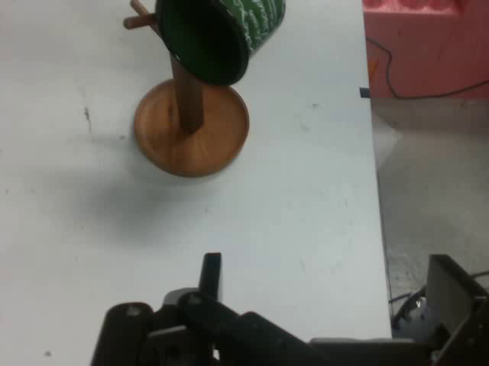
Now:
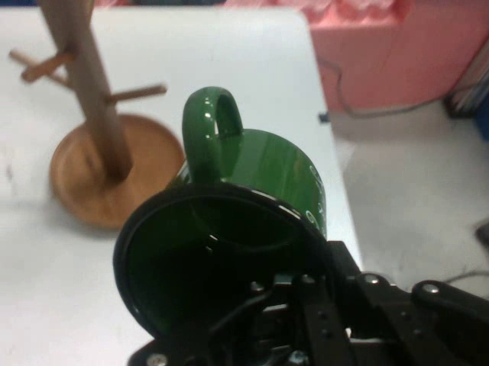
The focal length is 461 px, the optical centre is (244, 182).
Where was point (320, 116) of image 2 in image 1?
[361, 91]
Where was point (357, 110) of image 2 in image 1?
[406, 97]
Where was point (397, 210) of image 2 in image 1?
[433, 198]
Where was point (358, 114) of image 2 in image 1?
[407, 102]
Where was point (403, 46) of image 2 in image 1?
[460, 38]
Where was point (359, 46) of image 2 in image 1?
[415, 34]
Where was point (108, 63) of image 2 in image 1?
hidden
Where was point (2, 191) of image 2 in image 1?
[80, 127]
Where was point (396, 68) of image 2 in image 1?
[450, 59]
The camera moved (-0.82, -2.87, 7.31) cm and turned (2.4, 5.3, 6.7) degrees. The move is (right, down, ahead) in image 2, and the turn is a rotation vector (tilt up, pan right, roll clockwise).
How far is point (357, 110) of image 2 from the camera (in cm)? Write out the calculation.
Match in image 1: (406, 97)
Lens distortion: small
With the camera's turn undone = (406, 97) rotated by (-2.4, -5.3, -6.7) degrees = (349, 104)
Parallax in x = 349 - 357 = -8 px, too small to triangulate
Estimated depth ~ 139.1 cm
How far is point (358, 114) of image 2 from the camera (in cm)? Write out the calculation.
Match in image 1: (407, 102)
Lens distortion: small
With the camera's turn undone = (407, 102) rotated by (-2.4, -5.3, -6.7) degrees = (351, 108)
Parallax in x = 351 - 358 = -7 px, too small to triangulate
Estimated depth ~ 139.1 cm
